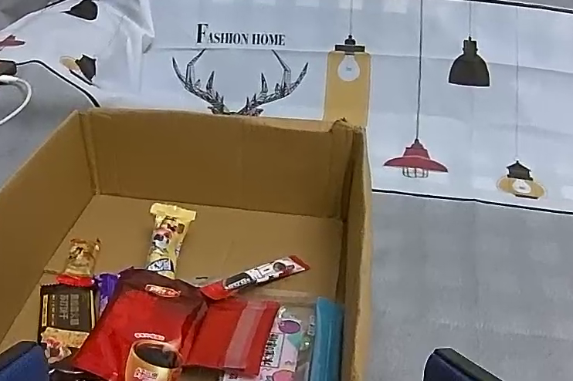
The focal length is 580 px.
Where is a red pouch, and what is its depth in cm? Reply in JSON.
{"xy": [136, 343], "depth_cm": 40.4}
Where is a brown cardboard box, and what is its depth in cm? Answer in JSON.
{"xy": [269, 190], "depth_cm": 57.0}
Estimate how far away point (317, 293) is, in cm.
47.9
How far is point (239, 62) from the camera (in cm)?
80.2
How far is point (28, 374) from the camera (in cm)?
11.9
